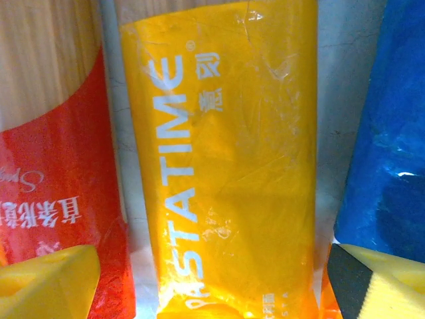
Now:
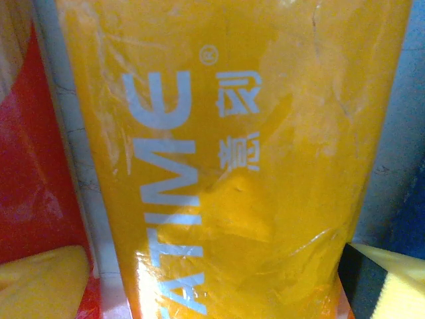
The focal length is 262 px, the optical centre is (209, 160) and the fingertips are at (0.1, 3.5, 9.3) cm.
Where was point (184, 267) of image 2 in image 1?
[182, 184]
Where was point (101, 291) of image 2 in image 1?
[130, 234]
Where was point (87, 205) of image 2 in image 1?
[122, 164]
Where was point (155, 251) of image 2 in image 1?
[165, 173]
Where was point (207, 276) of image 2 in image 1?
[196, 190]
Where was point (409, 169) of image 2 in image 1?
[356, 132]
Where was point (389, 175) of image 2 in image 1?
[341, 137]
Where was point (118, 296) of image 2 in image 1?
[142, 240]
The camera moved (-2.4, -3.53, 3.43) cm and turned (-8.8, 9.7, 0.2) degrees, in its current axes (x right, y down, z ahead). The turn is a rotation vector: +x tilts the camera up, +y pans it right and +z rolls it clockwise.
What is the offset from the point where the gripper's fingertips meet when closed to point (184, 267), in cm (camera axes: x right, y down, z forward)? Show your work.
Same point in image 1: (182, 184)
Lens distortion: small
Without the rotation = (182, 184) rotated by (8.8, -9.7, -0.2) degrees = (136, 144)
Parallax in y = 144 - 267 = -123 px
Pixels from centre = 144 - 160 = -16 px
Depth = (focal length × move down - pixels from centre × move ahead) / parallax = (262 × (-3.53) - (-16) × 3.43) / (-123) = (-924.86 - (-54.88)) / (-123) = -869.98 / (-123) = 7.1 cm
Right of the camera = (x - centre x) × depth / focal length = (184 - 209) × 7.1 / 262 = -0.7 cm
Down from the camera = (y - centre y) × depth / focal length = (267 - 160) × 7.1 / 262 = 2.9 cm
Offset = (right, down, depth) - fingertips = (-0.7, 2.9, 7.1) - (0.1, 3.5, 9.3) = (-0.8, -0.6, -2.2) cm
Is that point where the fingertips would close? maybe
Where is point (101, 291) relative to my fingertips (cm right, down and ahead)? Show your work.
Same point in image 1: (130, 234)
Lens distortion: small
Without the rotation = (130, 234) rotated by (8.8, -9.7, -0.2) degrees = (82, 196)
Parallax in y = 196 - 291 = -95 px
Pixels from centre = 196 - 160 = 36 px
Depth = (focal length × move down - pixels from centre × move ahead) / parallax = (262 × (-3.53) - 36 × 3.43) / (-95) = (-924.86 - 123.48) / (-95) = -1048.34 / (-95) = 11.0 cm
Right of the camera = (x - centre x) × depth / focal length = (101 - 209) × 11.0 / 262 = -4.5 cm
Down from the camera = (y - centre y) × depth / focal length = (291 - 160) × 11.0 / 262 = 5.5 cm
Offset = (right, down, depth) - fingertips = (-4.5, 5.5, 11.0) - (0.1, 3.5, 9.3) = (-4.6, 2.0, 1.7) cm
Is that point where the fingertips would close? no
